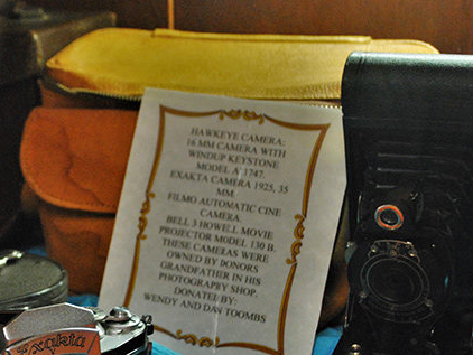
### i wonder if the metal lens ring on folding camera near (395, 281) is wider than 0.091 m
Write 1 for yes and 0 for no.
0

